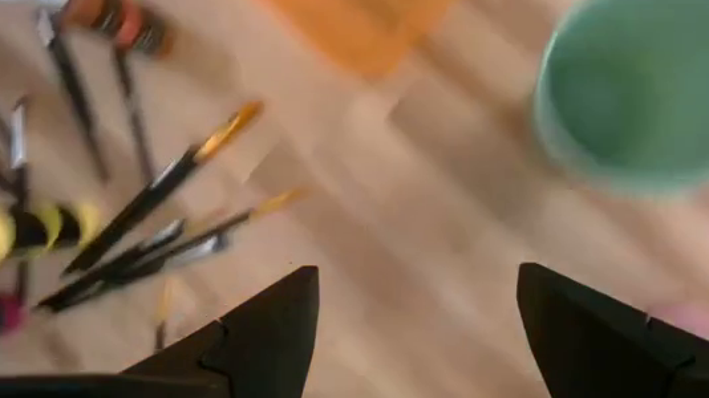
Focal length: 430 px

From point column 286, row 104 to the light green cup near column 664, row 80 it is 22 cm.
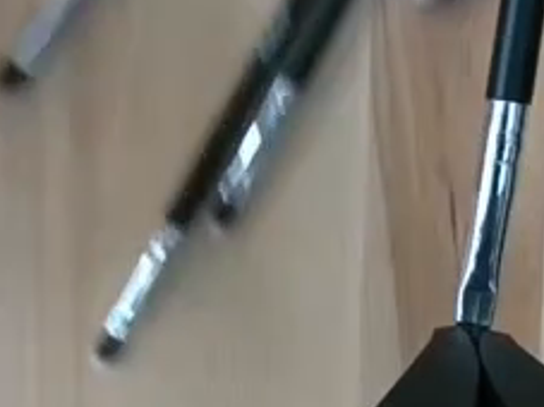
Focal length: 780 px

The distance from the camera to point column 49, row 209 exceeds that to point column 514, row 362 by 11 cm.
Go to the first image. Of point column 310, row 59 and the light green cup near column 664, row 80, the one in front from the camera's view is the light green cup near column 664, row 80.
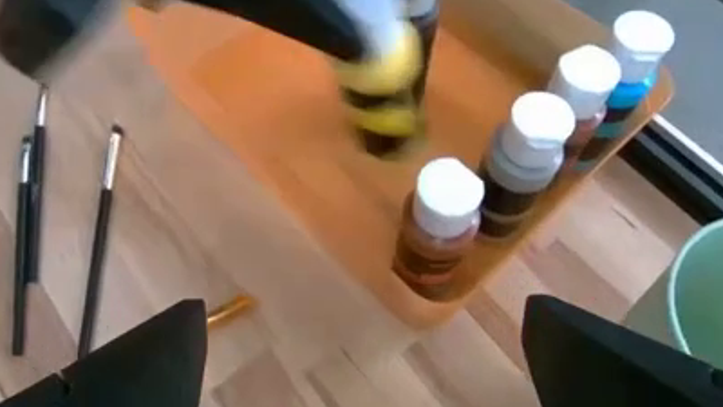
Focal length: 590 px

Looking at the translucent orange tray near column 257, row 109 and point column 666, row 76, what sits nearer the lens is point column 666, row 76.
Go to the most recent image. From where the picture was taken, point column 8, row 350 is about 30 cm away.
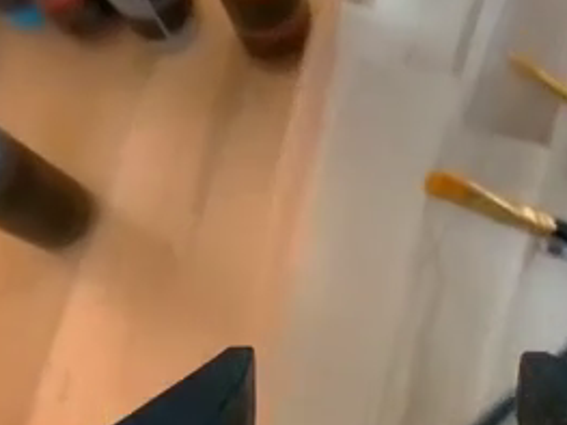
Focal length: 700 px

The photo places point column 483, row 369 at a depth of 27 cm.
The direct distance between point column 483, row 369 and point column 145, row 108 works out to 19 cm.
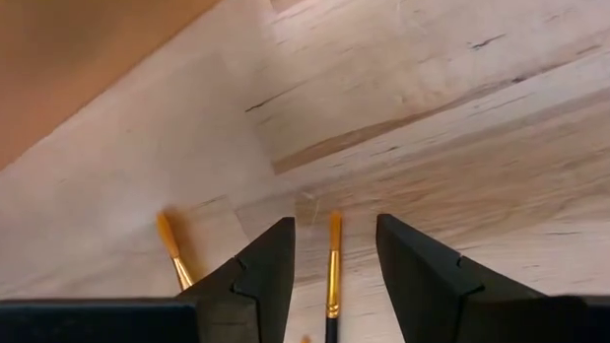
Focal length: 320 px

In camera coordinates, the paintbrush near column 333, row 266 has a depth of 10 cm.
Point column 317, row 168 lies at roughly 9 cm from the camera.
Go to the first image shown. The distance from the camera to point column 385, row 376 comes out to 28 cm.
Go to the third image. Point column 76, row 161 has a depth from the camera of 35 cm.
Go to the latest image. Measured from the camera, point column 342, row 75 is 8 cm away.
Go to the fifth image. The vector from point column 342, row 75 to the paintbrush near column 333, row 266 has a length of 6 cm.
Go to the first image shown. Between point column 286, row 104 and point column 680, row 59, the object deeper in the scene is point column 286, row 104.
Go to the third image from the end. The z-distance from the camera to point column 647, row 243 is 34 cm.
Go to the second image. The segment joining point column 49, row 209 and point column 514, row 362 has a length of 13 cm.
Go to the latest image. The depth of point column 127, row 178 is 11 cm.
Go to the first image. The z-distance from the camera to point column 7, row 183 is 34 cm.
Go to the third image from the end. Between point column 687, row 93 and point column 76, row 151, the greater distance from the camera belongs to point column 687, row 93.
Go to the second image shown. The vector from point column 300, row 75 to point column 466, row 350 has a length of 10 cm.
